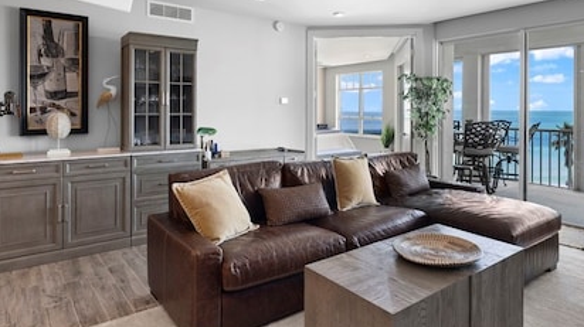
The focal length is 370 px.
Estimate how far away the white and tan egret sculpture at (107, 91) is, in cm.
397.9
